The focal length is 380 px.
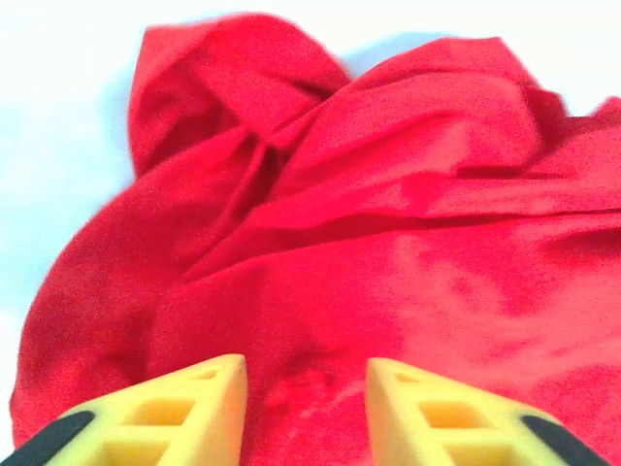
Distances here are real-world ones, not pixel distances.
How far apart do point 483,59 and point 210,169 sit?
15.7 cm

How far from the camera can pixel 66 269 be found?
0.147 m

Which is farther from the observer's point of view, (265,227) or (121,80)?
(121,80)

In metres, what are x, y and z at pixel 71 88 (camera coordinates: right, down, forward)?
(-0.108, -0.069, 0.176)

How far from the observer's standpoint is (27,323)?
142 millimetres

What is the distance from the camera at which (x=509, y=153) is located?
0.164 metres

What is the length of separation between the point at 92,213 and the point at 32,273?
1.40 inches

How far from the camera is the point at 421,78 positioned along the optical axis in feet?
0.563

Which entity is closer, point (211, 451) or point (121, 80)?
point (211, 451)

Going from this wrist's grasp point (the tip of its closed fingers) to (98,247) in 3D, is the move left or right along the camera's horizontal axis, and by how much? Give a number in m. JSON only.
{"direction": "left", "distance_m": 0.082}

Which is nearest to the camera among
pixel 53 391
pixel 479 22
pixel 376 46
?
pixel 53 391

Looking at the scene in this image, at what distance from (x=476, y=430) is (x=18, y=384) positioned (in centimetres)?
15.6

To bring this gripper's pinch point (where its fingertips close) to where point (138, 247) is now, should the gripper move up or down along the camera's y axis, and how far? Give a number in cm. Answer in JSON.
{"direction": "up", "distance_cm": 3.0}

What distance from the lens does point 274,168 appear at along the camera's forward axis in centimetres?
17.7

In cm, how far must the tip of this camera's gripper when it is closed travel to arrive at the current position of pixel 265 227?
7.5

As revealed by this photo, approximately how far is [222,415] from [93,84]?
17.2cm

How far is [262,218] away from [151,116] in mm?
68

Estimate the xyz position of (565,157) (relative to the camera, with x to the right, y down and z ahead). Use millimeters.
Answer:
(114, -34, 165)

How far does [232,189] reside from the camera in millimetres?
171

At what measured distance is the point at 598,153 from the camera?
0.164m

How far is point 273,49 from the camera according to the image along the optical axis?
186 millimetres

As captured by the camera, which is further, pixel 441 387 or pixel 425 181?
pixel 425 181

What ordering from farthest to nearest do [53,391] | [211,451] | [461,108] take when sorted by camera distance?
1. [461,108]
2. [53,391]
3. [211,451]

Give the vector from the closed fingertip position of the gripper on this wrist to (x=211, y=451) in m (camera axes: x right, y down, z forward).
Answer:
(-0.017, 0.002, -0.030)

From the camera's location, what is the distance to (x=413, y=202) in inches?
5.97

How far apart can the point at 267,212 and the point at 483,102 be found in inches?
4.23

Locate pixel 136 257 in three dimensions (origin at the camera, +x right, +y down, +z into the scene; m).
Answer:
(-0.068, 0.009, 0.154)
